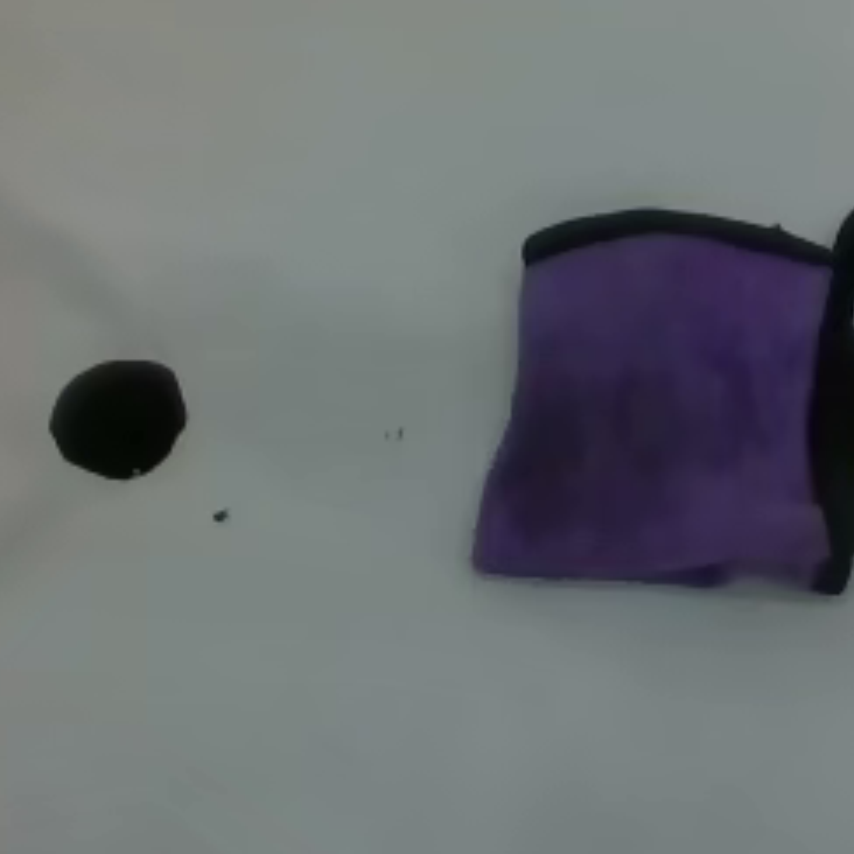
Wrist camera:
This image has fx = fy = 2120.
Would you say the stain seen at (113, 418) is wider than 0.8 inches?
yes

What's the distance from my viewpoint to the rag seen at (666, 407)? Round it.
23 inches

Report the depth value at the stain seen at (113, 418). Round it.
24 inches

